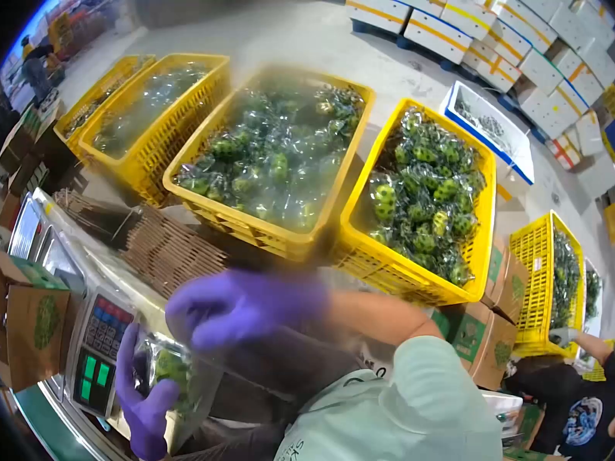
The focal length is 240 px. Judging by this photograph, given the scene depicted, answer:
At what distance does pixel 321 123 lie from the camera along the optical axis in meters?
0.727

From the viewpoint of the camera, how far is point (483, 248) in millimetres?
520

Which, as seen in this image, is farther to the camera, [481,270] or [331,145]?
[331,145]

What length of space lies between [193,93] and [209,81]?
8.7cm

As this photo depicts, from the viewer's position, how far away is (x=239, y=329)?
0.648 ft

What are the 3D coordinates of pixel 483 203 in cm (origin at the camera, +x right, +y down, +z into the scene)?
(55.1, -9.1, 59.0)

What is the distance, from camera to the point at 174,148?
27.43 inches

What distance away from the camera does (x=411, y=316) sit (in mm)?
290

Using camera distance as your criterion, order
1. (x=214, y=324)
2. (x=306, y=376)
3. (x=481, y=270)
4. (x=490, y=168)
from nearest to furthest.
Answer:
(x=214, y=324), (x=306, y=376), (x=481, y=270), (x=490, y=168)

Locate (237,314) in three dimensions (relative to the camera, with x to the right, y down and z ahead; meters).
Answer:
(-0.066, 0.077, 0.201)

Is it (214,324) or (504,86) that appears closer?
(214,324)

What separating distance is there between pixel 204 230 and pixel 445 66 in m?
2.195

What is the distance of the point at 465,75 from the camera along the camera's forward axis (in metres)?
1.412

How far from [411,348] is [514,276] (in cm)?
76.2

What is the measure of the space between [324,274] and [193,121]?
2.348 ft

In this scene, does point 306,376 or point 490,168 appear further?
point 490,168

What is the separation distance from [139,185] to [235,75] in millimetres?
1627

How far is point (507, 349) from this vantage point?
1.722ft

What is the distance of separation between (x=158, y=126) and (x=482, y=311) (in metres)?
1.151

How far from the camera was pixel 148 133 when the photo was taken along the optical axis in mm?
532

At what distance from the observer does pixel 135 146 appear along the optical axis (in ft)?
1.695

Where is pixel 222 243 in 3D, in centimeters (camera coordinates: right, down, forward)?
(-29.7, 4.5, 78.4)

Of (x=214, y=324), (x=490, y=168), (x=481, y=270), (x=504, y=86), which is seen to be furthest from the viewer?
(x=504, y=86)
